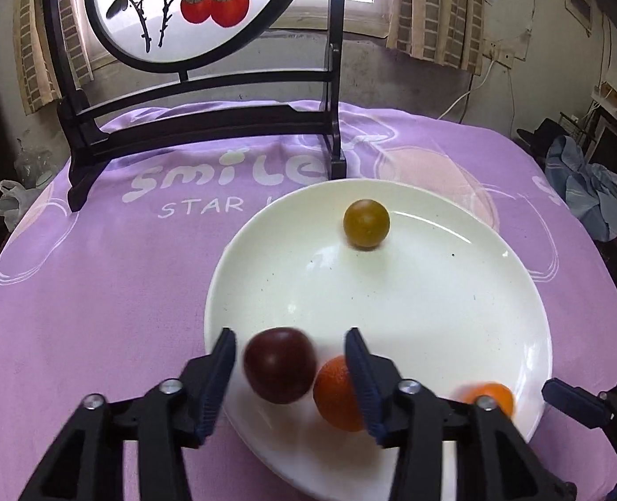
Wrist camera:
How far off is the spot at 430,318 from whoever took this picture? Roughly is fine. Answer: 18 centimeters.
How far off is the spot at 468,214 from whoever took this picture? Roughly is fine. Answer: 23 centimeters.
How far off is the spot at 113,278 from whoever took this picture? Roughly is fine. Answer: 19 centimeters.
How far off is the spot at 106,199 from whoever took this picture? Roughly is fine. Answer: 26 centimeters.
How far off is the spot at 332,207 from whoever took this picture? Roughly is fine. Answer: 23 centimeters.
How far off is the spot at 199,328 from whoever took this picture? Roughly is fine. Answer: 17 centimeters.
